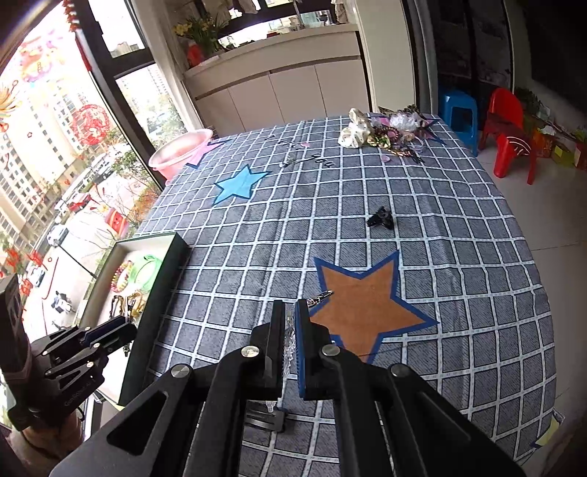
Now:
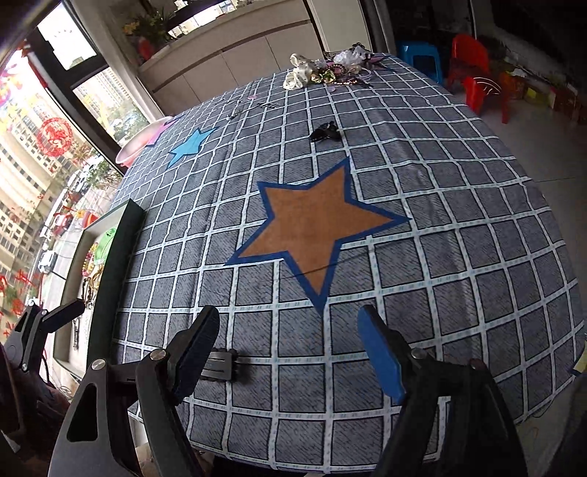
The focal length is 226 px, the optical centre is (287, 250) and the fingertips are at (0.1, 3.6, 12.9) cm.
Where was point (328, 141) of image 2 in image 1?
[381, 227]
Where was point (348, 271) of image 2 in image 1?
[384, 360]
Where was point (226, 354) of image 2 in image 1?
[278, 412]
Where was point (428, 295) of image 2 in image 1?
[437, 385]
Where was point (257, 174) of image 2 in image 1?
[314, 248]
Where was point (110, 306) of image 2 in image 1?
[149, 338]
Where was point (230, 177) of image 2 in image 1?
[286, 242]
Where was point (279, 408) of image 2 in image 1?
[314, 453]
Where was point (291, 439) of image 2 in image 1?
[320, 475]
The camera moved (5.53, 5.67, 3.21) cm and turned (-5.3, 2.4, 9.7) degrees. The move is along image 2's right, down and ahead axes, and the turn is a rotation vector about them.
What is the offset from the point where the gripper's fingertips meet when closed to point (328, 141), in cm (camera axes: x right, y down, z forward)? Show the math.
In image 1: (381, 227)
Lens distortion: too large to triangulate
Depth by eye ≈ 25.0 cm
Right of the camera ≈ 5.0 cm
Down from the camera ≈ -13.3 cm
Offset = (right, down, depth) - fingertips = (5.0, -13.3, 25.0) - (0.1, 3.6, 12.9) = (4.9, -16.9, 12.1) cm
Between the fingers? no
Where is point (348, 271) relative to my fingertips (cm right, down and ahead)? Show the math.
In image 1: (384, 360)
Lens distortion: too large to triangulate
Depth by eye ≈ 16.8 cm
Right of the camera ≈ 4.7 cm
Down from the camera ≈ 1.6 cm
Offset = (right, down, depth) - fingertips = (4.7, 1.6, 16.8) - (0.1, 3.6, 12.9) = (4.6, -2.0, 3.9) cm
Between the fingers? no
